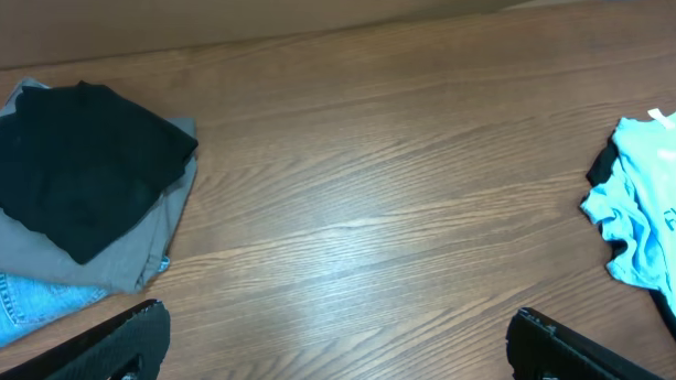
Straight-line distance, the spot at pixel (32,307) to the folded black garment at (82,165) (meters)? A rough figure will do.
0.19 meters.
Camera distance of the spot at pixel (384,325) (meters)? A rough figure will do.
0.51 meters.
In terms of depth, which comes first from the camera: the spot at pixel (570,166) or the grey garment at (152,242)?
The grey garment at (152,242).
